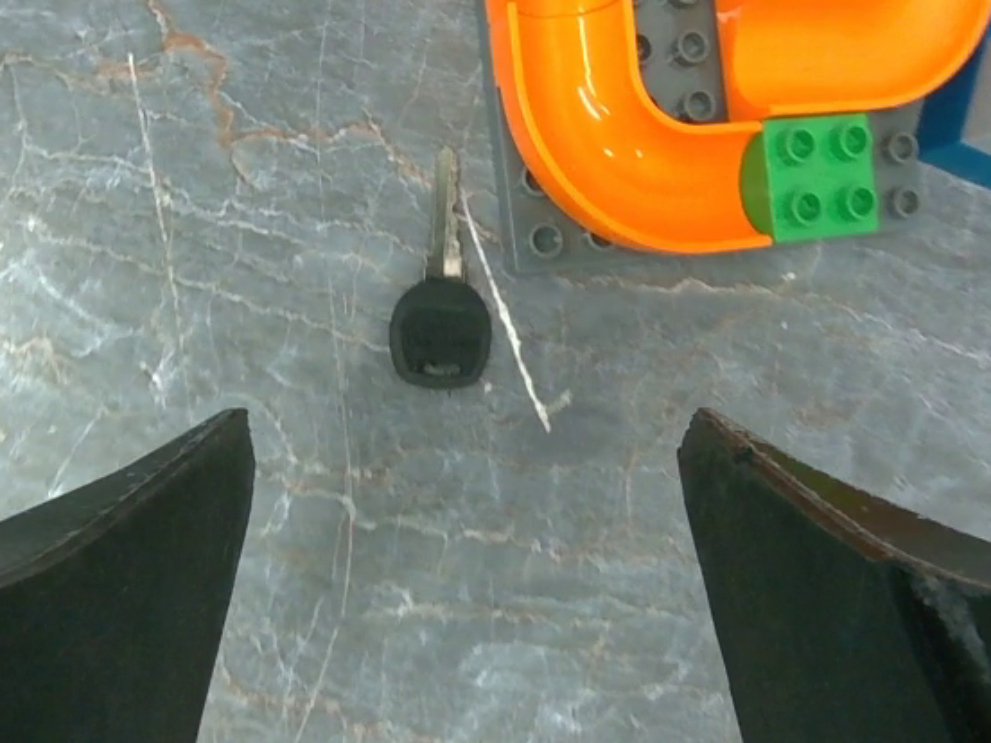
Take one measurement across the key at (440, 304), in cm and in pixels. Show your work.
Real size ~ 6.3 cm
Edges: (440, 151), (440, 388)
Size in the image = 388 - 151 = 237 px
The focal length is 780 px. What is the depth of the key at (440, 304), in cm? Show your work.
Depth = focal length * real size / size in the image = 780 * 6.3 / 237 = 20.7 cm
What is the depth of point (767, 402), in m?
0.23
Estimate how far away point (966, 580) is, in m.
0.07
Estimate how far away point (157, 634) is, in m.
0.10
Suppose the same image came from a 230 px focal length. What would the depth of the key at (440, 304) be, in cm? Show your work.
Depth = focal length * real size / size in the image = 230 * 6.3 / 237 = 6.1 cm
